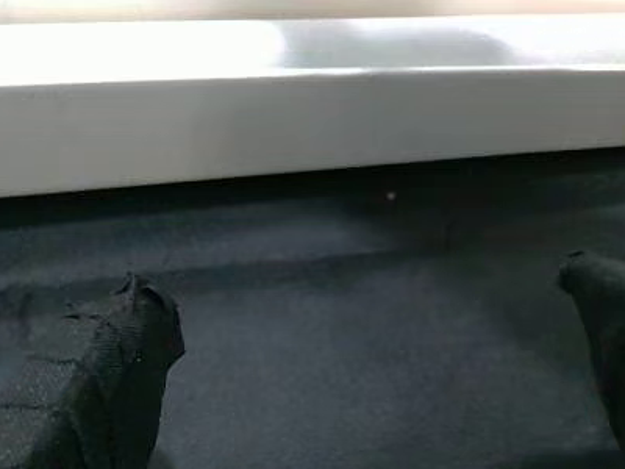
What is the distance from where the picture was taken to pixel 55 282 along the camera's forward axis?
0.163 meters

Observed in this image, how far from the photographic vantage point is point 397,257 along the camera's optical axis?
0.189 m

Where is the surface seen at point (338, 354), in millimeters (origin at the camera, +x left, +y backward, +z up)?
(-7, -162, -30)

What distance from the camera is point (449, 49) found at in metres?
0.173

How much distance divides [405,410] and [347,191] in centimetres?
7.5

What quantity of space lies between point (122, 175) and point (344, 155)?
0.062m

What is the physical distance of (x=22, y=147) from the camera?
0.527 feet

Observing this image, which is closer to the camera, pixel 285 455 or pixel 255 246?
pixel 285 455

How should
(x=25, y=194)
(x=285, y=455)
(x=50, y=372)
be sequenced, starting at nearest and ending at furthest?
1. (x=50, y=372)
2. (x=285, y=455)
3. (x=25, y=194)

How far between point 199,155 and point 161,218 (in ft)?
0.068

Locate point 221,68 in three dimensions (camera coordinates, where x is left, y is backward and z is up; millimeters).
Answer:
(22, -157, 41)

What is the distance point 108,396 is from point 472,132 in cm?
13.7

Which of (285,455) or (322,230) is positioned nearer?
(285,455)

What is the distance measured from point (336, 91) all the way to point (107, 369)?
10.4 cm

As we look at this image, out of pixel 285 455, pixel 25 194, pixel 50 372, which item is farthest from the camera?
pixel 25 194

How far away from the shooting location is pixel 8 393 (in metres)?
0.070

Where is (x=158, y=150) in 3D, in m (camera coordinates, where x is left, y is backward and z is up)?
(0.042, -0.175, 0.023)

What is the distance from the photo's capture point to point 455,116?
0.582 ft

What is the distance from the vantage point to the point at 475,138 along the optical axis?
18.8 centimetres

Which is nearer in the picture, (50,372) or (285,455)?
(50,372)

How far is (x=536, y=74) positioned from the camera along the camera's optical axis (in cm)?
17.7

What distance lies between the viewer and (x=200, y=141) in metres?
0.175

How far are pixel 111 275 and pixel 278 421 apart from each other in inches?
2.28
